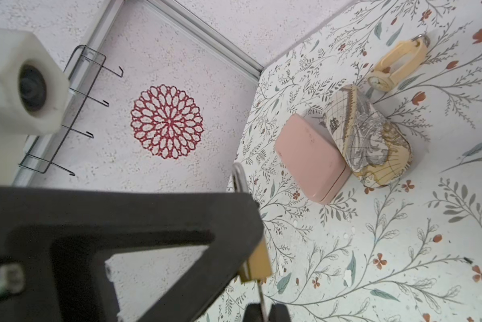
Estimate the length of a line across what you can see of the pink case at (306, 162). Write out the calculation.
True size ≈ 6.6 cm
Edges: (294, 177), (326, 140)
Size in pixels = sqrt((326 - 294)^2 + (177 - 140)^2) = 49 px
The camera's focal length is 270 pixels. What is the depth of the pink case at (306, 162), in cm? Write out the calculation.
Distance from the camera = focal length * true size / size in pixels = 270 * 6.6 / 49 = 36.4 cm
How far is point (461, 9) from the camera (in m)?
0.30
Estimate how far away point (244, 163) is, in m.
0.61
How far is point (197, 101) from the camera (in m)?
0.70
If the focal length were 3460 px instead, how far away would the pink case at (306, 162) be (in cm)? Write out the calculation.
Distance from the camera = focal length * true size / size in pixels = 3460 * 6.6 / 49 = 466.0 cm
